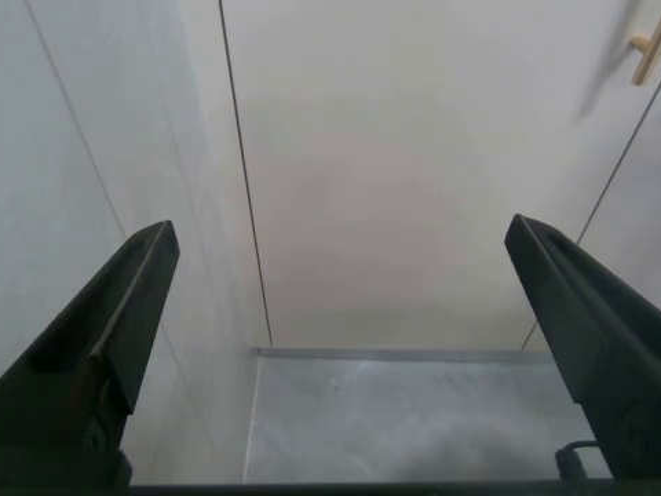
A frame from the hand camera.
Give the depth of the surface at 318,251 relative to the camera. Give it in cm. 56.2 cm
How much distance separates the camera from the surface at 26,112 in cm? 16.0 cm
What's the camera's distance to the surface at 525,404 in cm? 78.1 cm
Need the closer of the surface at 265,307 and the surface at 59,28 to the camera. the surface at 59,28
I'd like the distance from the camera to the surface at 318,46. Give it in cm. 37.0 cm
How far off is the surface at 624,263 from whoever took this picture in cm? 60.1 cm
